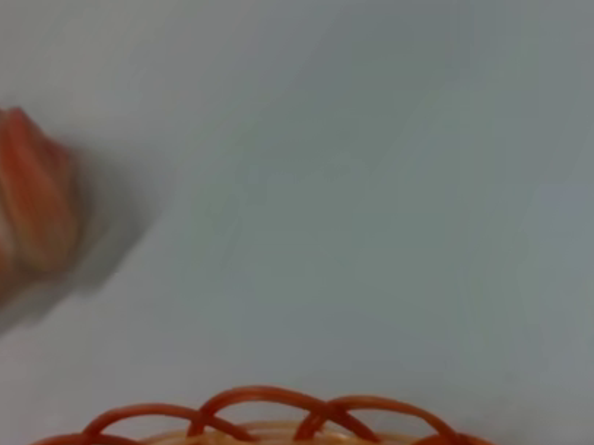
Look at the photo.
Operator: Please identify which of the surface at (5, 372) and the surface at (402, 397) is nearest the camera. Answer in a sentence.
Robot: When the surface at (5, 372) and the surface at (402, 397) are compared by distance to the camera, the closer is the surface at (402, 397).
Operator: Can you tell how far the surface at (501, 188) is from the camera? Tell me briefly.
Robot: The depth of the surface at (501, 188) is 27 centimetres.
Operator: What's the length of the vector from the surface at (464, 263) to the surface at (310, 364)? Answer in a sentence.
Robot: The surface at (464, 263) and the surface at (310, 364) sit about 6 centimetres from each other.
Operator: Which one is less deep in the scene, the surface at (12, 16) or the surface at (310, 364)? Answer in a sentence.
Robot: Depth-wise, of the surface at (12, 16) and the surface at (310, 364), the nearer is the surface at (310, 364).
